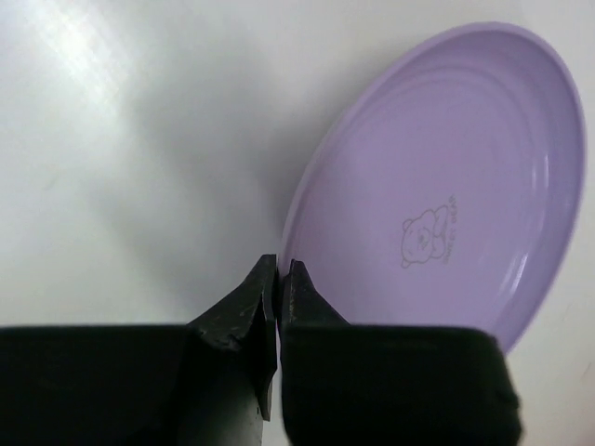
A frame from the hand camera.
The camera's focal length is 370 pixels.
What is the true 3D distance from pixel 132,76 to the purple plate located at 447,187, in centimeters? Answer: 16.1 centimeters
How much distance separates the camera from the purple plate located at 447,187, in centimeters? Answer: 19.4 centimeters
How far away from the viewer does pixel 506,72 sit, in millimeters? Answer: 184 millimeters
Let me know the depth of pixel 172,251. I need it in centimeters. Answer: 17.9 centimeters
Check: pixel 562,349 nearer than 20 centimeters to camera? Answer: No
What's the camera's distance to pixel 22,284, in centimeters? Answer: 16.3 centimeters
